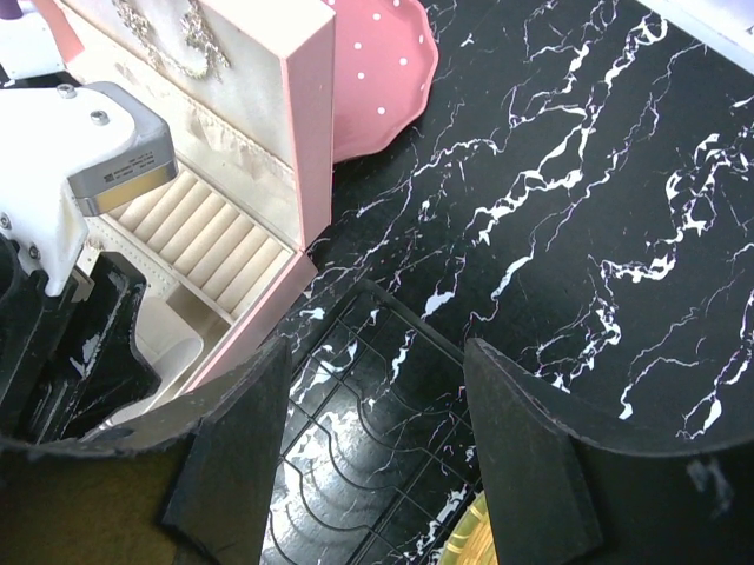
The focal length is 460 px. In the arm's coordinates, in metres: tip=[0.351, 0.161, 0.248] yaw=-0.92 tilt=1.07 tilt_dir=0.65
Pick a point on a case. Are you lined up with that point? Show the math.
Case: pixel (218, 238)
Where the gripper would land if it went straight down: (379, 366)
Gap right in the picture ≈ -0.113 m
Gap up in the picture ≈ 0.089 m
Picture right, in the arm's axes = (cos(yaw), sin(yaw)) = (cos(-0.92), sin(-0.92)) = (0.606, -0.796)
Picture up, in the arm's axes = (-sin(yaw), cos(yaw)) = (0.796, 0.606)
Move = gap right * picture right + gap up * picture up = -0.113 * (0.606, -0.796) + 0.089 * (0.796, 0.606) = (0.002, 0.144) m
Target = tip + move = (0.351, 0.161) + (0.002, 0.144) = (0.353, 0.305) m
Length of the move = sqrt(0.002^2 + 0.144^2) = 0.144 m
Lined up (within 0.02 m)? 0.144 >= 0.02, so no
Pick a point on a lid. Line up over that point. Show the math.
Lid: pixel (242, 97)
Where the gripper would land if it went straight down: (379, 366)
Gap right in the picture ≈ -0.065 m
Gap up in the picture ≈ 0.125 m
Picture right, in the arm's axes = (cos(yaw), sin(yaw)) = (cos(-0.92), sin(-0.92)) = (0.606, -0.796)
Picture up, in the arm's axes = (-sin(yaw), cos(yaw)) = (0.796, 0.606)
Move = gap right * picture right + gap up * picture up = -0.065 * (0.606, -0.796) + 0.125 * (0.796, 0.606) = (0.060, 0.127) m
Target = tip + move = (0.351, 0.161) + (0.060, 0.127) = (0.411, 0.288) m
Length of the move = sqrt(0.060^2 + 0.127^2) = 0.140 m
Lined up before the move (within 0.02 m)? 0.140 >= 0.02, so no
